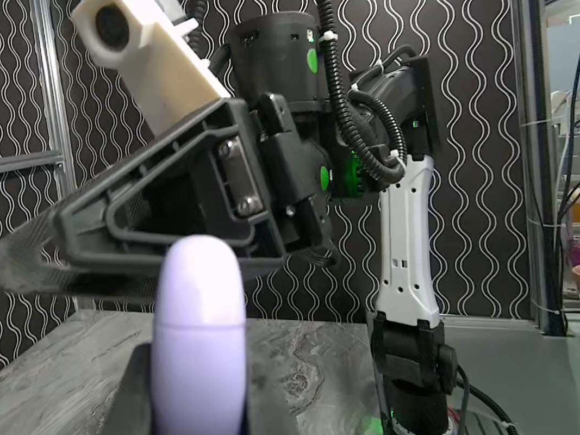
The depth at pixel <1, 119> is 0.70 m.
The distance between the lens and pixel <491, 45> is 0.71 m.
Between pixel <304, 424> and pixel <267, 144>, the one that comes first in depth is pixel <267, 144>.
The distance from the camera to pixel <349, 393> comes out to 0.64 m.
